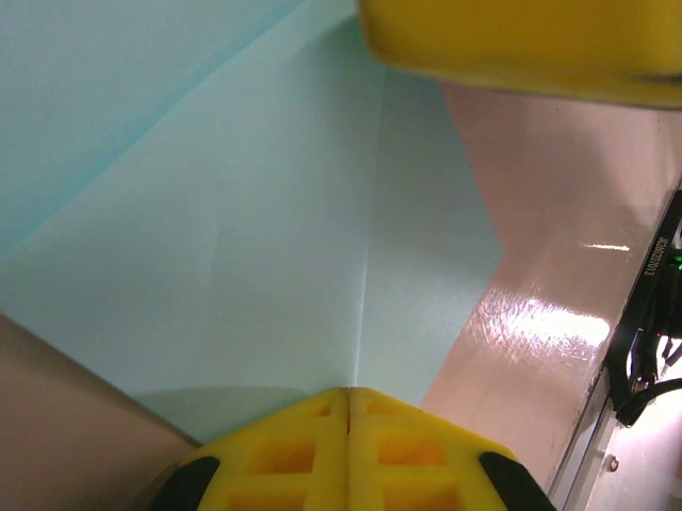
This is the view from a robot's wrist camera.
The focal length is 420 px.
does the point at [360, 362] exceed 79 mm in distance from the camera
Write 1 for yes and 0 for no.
1
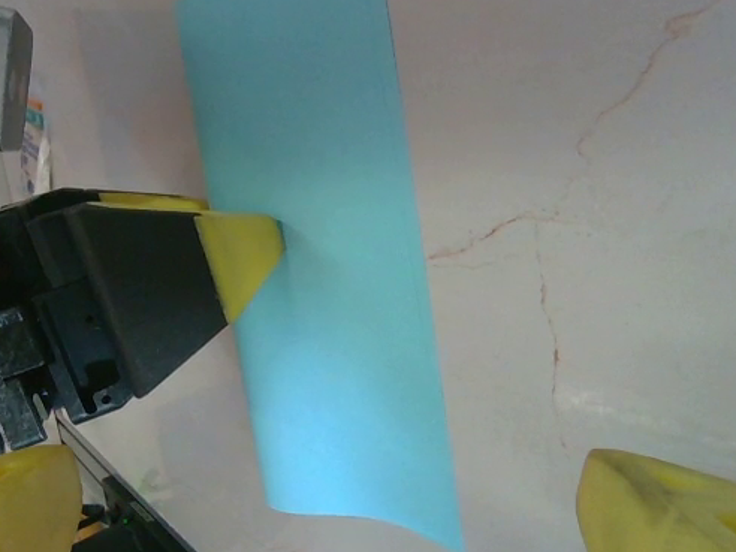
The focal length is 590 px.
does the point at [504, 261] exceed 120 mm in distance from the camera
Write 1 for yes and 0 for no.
1
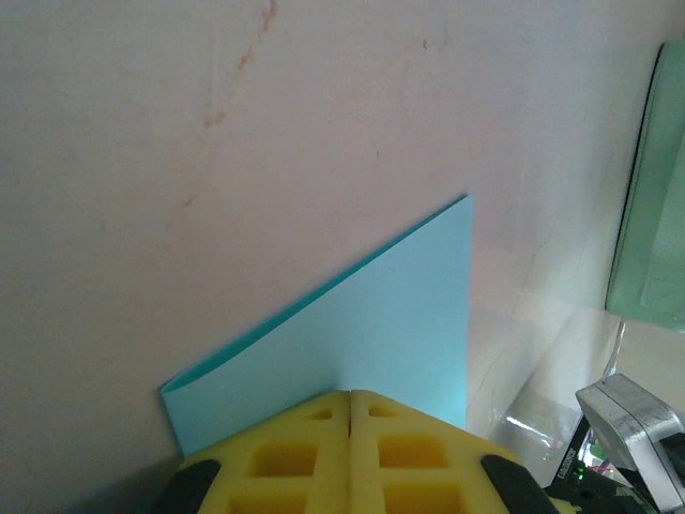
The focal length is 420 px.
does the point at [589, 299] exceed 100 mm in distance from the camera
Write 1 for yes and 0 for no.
1
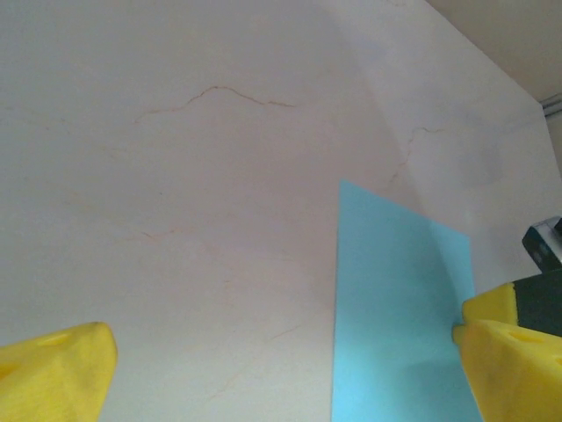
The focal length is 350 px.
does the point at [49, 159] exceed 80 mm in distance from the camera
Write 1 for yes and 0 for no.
1
